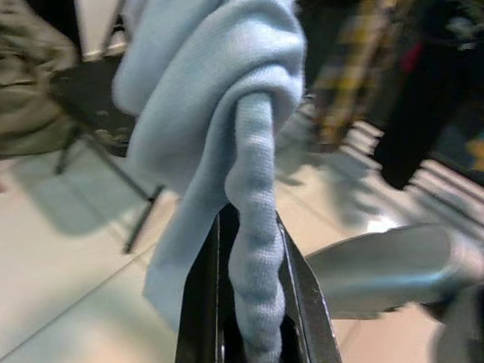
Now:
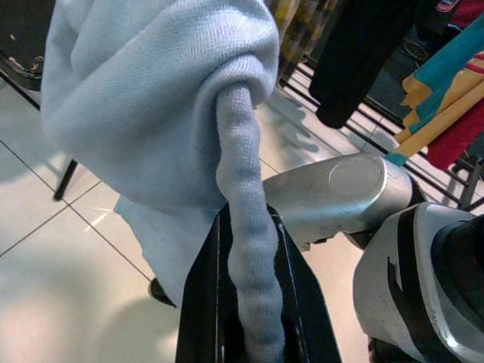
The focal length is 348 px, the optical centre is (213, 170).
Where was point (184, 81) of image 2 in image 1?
moved
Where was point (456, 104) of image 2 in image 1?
out of view
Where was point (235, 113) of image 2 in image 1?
moved
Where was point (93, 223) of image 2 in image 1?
hidden
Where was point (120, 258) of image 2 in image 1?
hidden
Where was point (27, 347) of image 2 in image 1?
out of view
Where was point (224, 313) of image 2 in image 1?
on the gripper
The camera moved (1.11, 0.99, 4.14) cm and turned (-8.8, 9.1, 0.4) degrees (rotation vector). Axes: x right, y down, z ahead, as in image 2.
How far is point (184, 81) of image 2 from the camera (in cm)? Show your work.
In image 1: it moved, so can't triangulate
Depth by eye ~ 8.4 cm
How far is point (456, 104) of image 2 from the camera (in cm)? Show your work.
In image 1: out of view, so can't triangulate
Depth by eye ~ 91.3 cm
